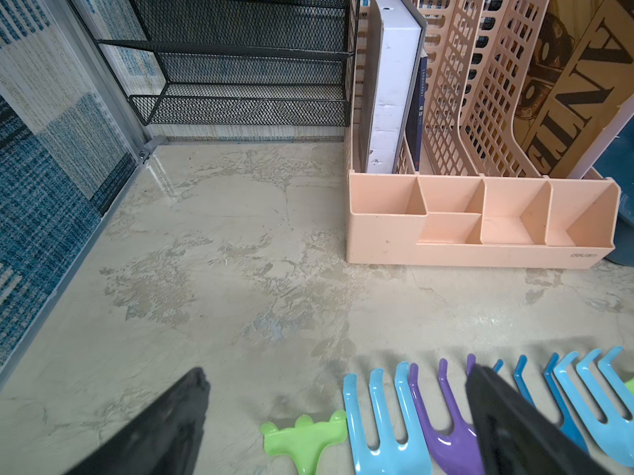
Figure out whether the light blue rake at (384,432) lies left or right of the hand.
right
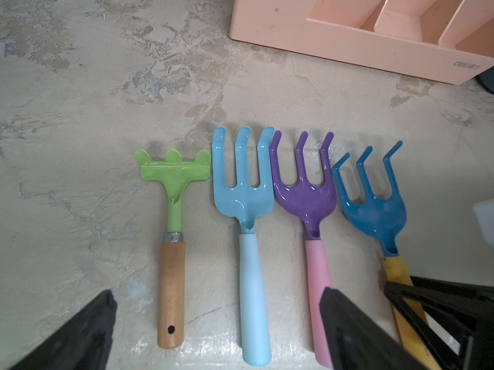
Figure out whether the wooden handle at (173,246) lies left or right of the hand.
left
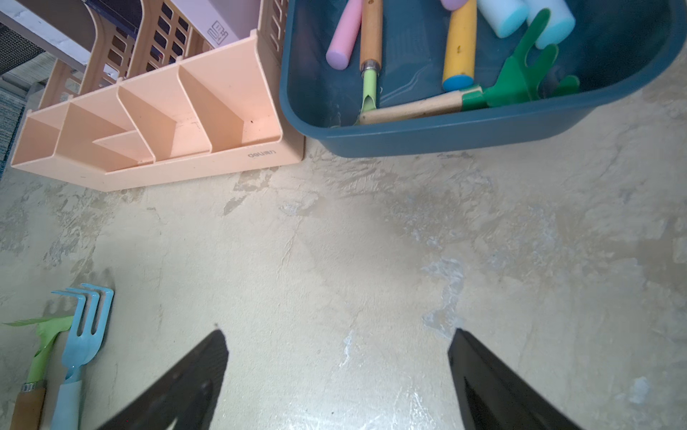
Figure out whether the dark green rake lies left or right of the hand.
right
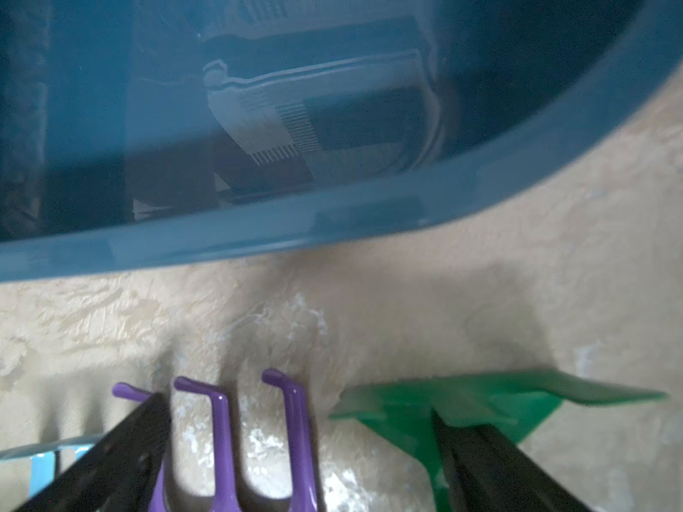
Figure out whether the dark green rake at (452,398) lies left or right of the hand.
right
